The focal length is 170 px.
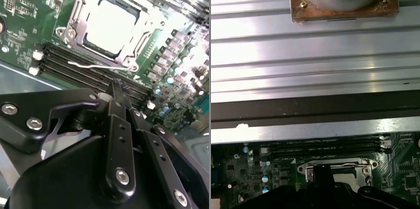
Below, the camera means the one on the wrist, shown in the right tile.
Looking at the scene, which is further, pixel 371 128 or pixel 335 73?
pixel 335 73

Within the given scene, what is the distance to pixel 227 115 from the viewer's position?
75mm

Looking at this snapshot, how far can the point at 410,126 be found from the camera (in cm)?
7.6

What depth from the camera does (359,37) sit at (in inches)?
10.16

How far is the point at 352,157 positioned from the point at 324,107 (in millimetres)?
163

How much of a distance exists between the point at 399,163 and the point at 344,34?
0.20 metres

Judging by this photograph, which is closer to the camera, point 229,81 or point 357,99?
point 357,99

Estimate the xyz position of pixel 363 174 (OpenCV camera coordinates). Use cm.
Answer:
(6.0, 8.7, 21.3)

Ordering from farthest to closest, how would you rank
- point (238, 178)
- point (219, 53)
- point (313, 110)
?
point (219, 53), point (238, 178), point (313, 110)

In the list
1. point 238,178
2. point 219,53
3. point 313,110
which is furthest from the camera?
point 219,53

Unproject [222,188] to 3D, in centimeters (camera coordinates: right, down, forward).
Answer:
(-11.5, 10.4, 20.8)

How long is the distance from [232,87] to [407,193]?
10.98 inches

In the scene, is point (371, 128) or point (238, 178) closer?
point (371, 128)

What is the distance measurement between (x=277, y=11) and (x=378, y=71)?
17.5 centimetres

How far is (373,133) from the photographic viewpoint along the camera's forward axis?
7.6 centimetres

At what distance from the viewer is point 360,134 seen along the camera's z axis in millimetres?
75

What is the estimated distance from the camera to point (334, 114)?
7.6cm

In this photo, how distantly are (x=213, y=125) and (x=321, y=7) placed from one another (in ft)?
0.78

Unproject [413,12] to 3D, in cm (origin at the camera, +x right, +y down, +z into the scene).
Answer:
(14.6, -13.8, 25.9)

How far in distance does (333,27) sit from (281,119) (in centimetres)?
22.1

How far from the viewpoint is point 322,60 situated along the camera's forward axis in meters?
0.26

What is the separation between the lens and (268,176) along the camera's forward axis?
213 millimetres

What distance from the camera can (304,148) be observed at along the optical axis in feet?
0.72
